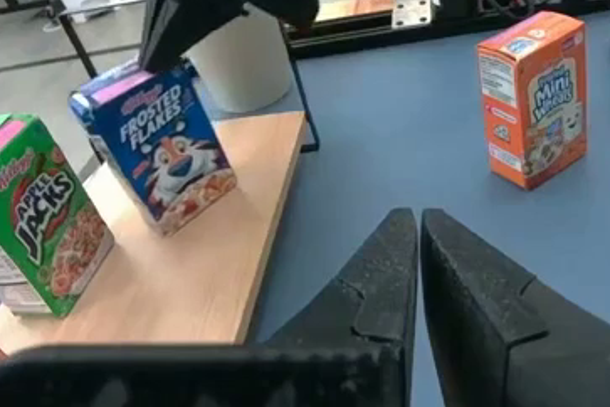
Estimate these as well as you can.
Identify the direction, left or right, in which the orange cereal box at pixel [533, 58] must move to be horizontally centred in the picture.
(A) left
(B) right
A
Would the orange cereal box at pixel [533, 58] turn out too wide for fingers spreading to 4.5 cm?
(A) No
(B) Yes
B
